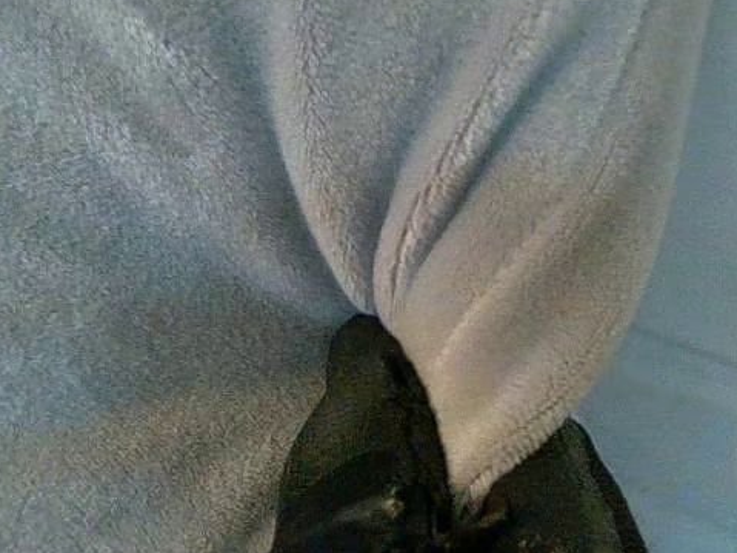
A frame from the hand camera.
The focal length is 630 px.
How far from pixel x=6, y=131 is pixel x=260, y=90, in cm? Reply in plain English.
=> A straight line from pixel x=260, y=90 to pixel x=6, y=131 would be 3.0 cm long.
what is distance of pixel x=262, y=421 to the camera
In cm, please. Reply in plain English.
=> The z-distance from the camera to pixel x=262, y=421 is 9.0 cm.
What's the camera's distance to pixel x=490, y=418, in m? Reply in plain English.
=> The depth of pixel x=490, y=418 is 0.065 m.
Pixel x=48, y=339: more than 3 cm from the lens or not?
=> yep
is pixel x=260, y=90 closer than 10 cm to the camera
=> yep
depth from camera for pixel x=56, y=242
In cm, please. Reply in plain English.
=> The camera is separated from pixel x=56, y=242 by 7.8 cm.
